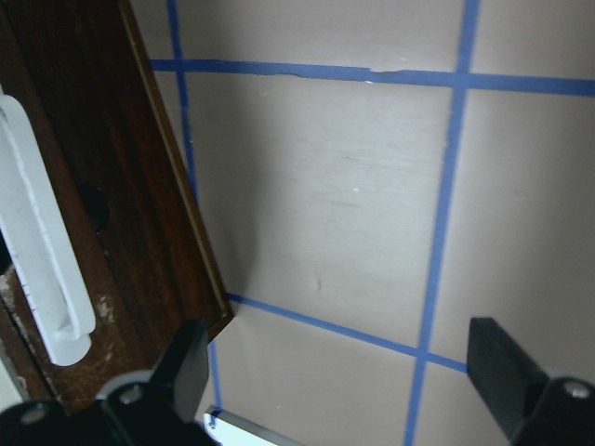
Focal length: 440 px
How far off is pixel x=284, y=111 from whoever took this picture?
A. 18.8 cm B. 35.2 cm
B

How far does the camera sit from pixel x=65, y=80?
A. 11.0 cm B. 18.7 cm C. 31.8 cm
C

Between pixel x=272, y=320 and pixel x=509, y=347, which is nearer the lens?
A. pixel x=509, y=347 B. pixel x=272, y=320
A

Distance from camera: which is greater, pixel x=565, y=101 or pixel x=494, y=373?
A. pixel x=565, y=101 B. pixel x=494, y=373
A

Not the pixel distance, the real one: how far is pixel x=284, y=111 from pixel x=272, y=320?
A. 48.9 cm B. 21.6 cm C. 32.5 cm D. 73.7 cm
B

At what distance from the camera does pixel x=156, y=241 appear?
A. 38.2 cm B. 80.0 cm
A

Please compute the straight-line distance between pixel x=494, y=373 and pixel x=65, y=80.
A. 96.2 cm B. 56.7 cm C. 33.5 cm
C

